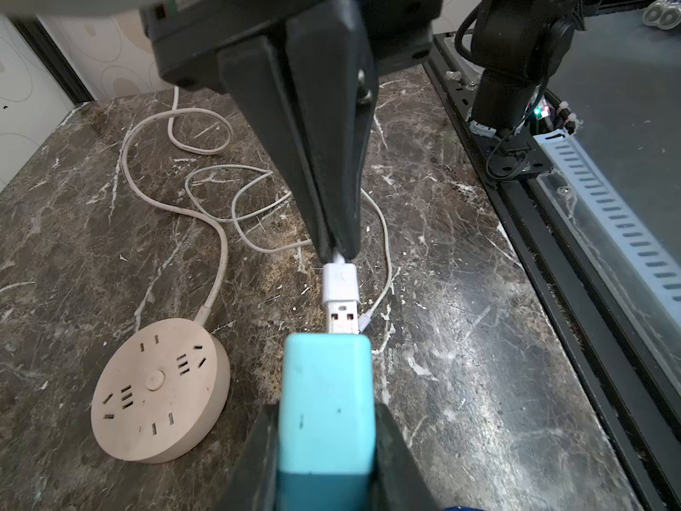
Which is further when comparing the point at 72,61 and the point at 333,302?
the point at 72,61

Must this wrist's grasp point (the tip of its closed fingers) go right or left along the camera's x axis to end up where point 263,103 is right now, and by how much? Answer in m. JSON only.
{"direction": "left", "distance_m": 0.020}

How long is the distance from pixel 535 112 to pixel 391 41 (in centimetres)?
39.7

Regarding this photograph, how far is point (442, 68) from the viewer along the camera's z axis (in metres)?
0.505

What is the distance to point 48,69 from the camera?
54.6 cm

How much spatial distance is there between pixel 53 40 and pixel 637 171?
98.3cm

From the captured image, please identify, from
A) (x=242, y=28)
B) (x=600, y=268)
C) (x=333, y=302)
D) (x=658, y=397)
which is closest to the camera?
(x=242, y=28)

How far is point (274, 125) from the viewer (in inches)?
3.87

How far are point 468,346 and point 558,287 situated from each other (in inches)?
4.16

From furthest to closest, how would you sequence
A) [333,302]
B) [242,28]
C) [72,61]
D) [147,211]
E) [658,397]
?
[72,61]
[147,211]
[658,397]
[333,302]
[242,28]

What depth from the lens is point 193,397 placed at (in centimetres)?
21.2

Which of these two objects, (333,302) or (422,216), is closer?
(333,302)

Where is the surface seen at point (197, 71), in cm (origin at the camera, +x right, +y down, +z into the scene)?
(-5.1, -6.1, 9.9)

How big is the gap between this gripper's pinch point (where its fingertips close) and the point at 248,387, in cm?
17.4

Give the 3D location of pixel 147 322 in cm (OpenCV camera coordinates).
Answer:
(-19.9, 6.4, 28.2)

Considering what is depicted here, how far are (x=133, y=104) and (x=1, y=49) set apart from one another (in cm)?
21.5

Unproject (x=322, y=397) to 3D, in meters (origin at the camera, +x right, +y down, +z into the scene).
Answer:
(-0.005, 0.036, 0.078)

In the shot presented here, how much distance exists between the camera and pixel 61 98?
1.863 ft

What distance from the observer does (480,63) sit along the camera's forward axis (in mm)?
333

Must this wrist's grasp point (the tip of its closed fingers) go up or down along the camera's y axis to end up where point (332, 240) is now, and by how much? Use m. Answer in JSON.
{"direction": "up", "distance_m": 0.056}

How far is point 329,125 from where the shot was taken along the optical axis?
0.095 metres

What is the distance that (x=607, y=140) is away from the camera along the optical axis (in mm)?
377

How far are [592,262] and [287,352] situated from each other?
0.327 meters

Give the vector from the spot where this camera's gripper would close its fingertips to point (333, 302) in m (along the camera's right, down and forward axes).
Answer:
(0.003, -0.033, 0.017)

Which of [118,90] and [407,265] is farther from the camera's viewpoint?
[118,90]

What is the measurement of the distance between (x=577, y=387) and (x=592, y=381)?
0.012 metres

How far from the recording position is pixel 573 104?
0.423m
